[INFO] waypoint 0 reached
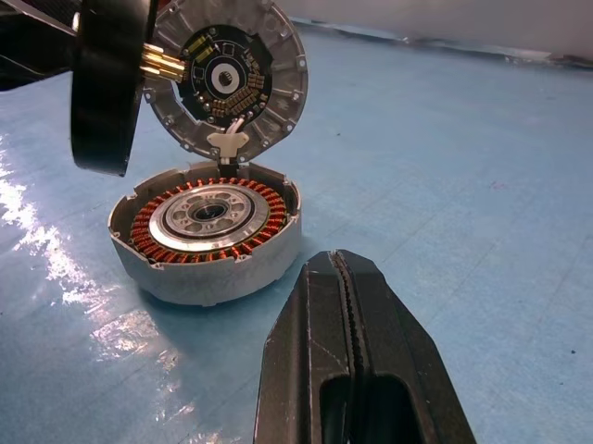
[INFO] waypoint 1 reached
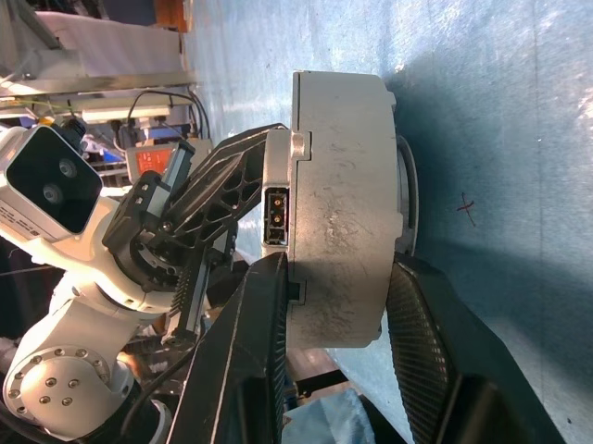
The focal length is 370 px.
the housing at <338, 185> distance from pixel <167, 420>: 24.4 cm
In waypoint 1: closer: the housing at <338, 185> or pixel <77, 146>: the housing at <338, 185>
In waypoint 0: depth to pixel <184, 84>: 21.3 cm
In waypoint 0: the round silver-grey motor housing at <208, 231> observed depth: 18.0 cm
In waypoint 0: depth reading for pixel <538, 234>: 21.6 cm
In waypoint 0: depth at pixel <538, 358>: 15.4 cm
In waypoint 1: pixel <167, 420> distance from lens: 25.5 cm
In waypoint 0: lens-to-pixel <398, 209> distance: 24.0 cm
